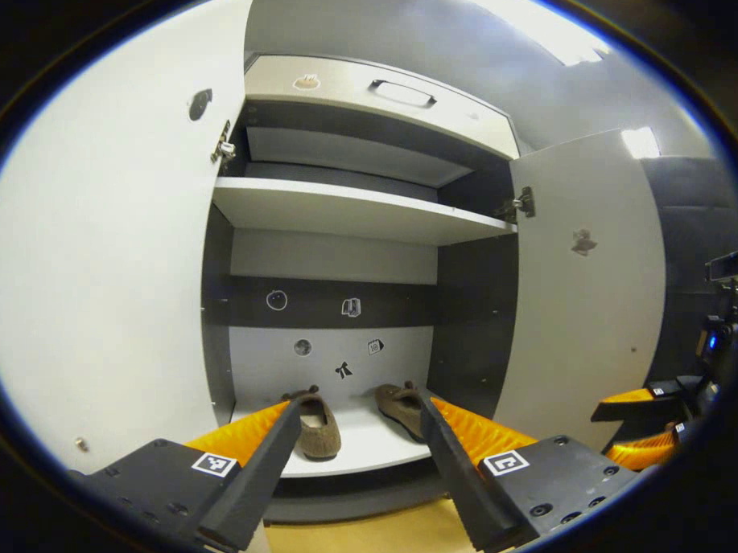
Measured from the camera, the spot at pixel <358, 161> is five hundred forty millimetres away.
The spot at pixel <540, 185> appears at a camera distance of three hundred forty-six millimetres.
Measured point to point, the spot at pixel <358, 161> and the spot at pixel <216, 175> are three hundred sixty-seven millimetres apart.
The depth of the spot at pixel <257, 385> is five hundred nine millimetres.
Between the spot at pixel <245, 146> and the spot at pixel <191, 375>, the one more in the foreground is the spot at pixel <191, 375>.
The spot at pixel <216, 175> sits two hundred fifty-two millimetres from the camera.
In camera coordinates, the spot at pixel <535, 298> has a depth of three hundred sixty millimetres.
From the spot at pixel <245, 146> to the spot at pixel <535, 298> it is six hundred nineteen millimetres.
